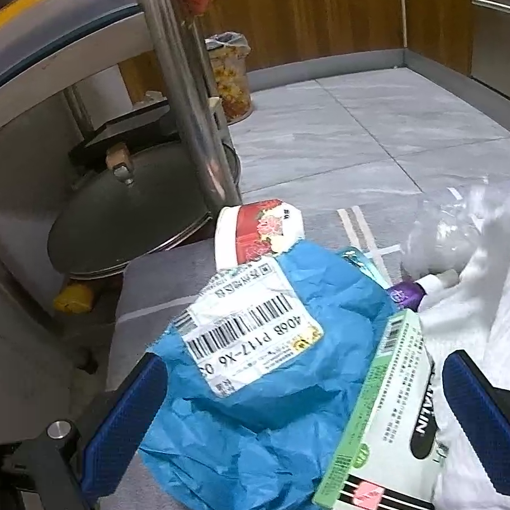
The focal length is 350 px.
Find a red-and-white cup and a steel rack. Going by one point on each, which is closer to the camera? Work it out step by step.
Red-and-white cup: pixel (255, 230), depth ≈ 31.3 cm
Steel rack: pixel (172, 62), depth ≈ 24.9 cm
Compare the depths: 24.9 < 31.3
Closer: steel rack
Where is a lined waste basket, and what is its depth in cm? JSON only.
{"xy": [230, 74], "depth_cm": 100.5}
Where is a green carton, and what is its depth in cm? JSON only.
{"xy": [390, 426], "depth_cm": 16.6}
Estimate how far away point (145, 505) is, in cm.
17.9
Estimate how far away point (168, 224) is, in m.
0.393
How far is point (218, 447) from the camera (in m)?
0.171
